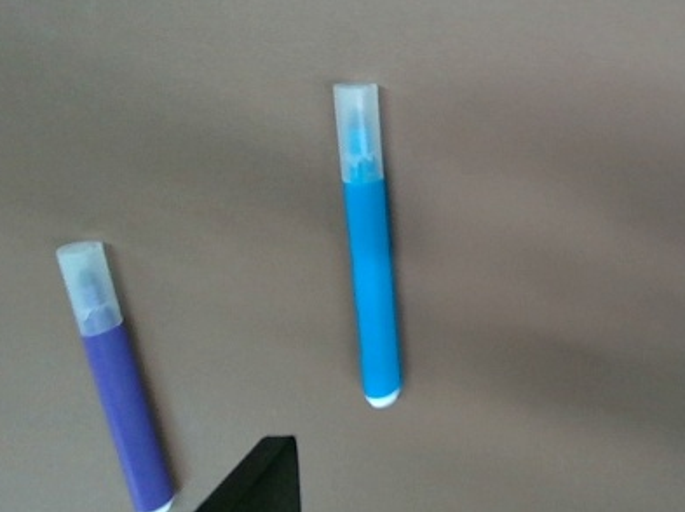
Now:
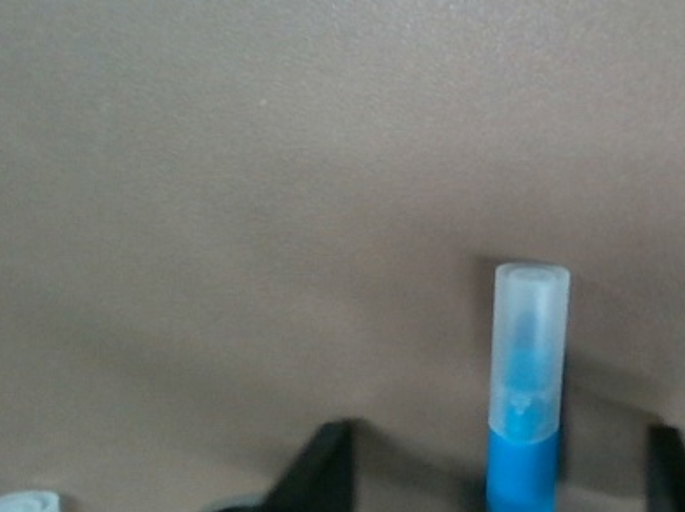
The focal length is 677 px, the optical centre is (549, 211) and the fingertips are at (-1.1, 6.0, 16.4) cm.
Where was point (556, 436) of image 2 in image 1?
[383, 183]
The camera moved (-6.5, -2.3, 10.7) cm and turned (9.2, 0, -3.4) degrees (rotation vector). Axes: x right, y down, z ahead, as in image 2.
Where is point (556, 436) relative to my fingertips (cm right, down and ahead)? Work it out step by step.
In image 1: (383, 183)
Lens distortion: small
Corrected for the turn = (383, 183) rotated by (-9.2, 0, 3.4) degrees = (381, 282)
Disparity in x = 381 - 556 = -175 px
Pixels from centre = 381 - 549 = -168 px
Depth = (focal length × move right - pixels from centre × move ahead) / disparity = (677 × (-6.5) - (-168) × 10.7) / (-175) = (-4400.5 - (-1797.6)) / (-175) = -2602.9 / (-175) = 14.9 cm
Right of the camera = (x - centre x) × depth / focal length = (556 - 549) × 14.9 / 677 = 0.2 cm
Down from the camera = (y - centre y) × depth / focal length = (436 - 211) × 14.9 / 677 = 5.0 cm
From the fingertips = (right, down, depth) - fingertips = (0.2, 5.0, 14.9) - (-1.1, 6.0, 16.4) = (1.3, -1.0, -1.5) cm
Would the fingertips close on that exact spot? maybe
